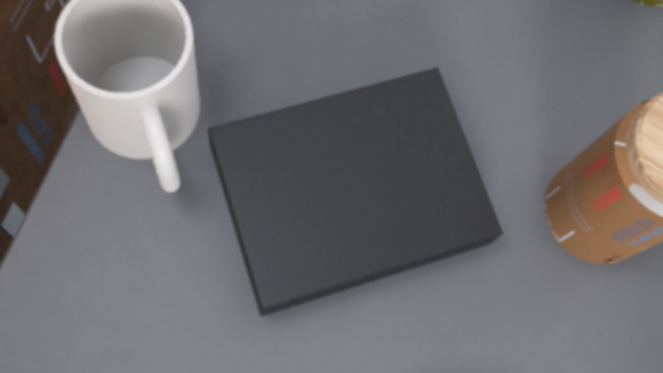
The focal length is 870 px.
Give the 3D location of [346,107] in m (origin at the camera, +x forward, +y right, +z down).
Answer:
(0.501, 0.008, -0.046)

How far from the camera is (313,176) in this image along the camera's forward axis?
487mm

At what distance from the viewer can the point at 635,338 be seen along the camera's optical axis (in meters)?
0.511

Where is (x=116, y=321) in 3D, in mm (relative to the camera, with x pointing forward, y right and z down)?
(483, -118, 74)

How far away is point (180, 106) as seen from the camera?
464 mm

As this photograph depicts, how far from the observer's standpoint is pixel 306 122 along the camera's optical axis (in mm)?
496

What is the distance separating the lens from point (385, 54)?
21.48 inches

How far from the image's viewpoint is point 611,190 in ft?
1.420

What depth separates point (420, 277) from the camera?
1.666ft

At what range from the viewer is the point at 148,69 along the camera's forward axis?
0.522 metres

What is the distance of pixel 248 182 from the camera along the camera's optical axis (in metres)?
0.482
